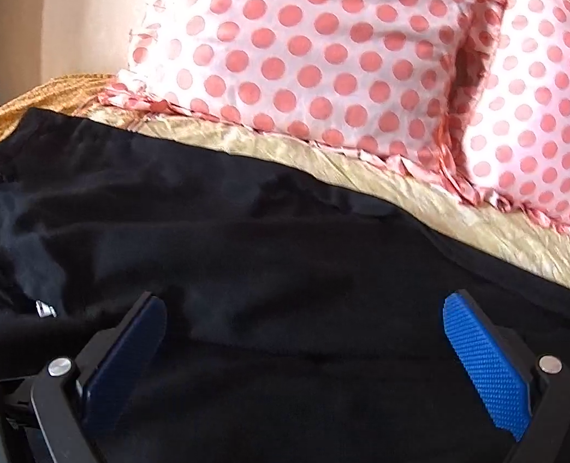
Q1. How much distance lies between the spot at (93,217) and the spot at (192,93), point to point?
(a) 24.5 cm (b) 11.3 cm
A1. (a)

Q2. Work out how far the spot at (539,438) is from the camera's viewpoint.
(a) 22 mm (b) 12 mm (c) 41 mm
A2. (c)

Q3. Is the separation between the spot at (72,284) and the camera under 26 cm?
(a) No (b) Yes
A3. (b)

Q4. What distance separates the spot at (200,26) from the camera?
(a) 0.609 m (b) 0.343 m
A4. (b)

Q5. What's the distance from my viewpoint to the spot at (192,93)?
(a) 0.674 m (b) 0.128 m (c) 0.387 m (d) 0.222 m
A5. (c)

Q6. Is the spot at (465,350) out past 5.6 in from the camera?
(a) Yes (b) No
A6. (b)

